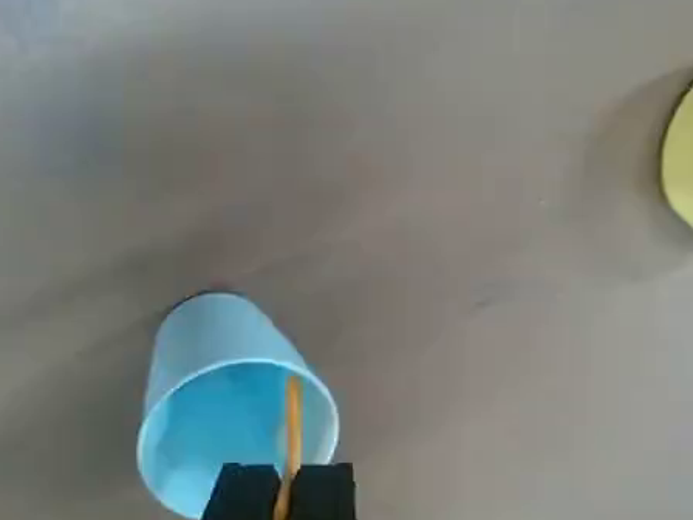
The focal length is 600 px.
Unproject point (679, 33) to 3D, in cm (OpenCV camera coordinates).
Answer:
(16.6, -11.3, 31.2)

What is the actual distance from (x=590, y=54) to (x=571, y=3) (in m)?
0.026

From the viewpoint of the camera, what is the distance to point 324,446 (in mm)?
234

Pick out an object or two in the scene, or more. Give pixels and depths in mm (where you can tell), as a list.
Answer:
- gray cup brush [288,435]
- blue IKEA cup [232,401]: 289 mm

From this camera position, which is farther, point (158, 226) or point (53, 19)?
point (158, 226)

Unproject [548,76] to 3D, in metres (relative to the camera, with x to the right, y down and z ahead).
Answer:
(0.097, -0.088, 0.299)

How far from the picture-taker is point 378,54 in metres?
0.270

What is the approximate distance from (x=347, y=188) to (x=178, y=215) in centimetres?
7.9

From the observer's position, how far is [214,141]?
26.0 cm

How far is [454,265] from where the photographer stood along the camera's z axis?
1.049ft

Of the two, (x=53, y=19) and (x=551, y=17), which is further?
(x=551, y=17)

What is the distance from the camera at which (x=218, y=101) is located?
256mm

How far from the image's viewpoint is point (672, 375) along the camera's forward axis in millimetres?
404

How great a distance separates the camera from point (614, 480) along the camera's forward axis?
1.402 ft

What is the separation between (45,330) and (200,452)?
0.090 m

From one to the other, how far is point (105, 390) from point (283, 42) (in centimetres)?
18.1

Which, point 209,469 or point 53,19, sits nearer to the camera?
point 53,19

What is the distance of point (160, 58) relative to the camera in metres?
0.243
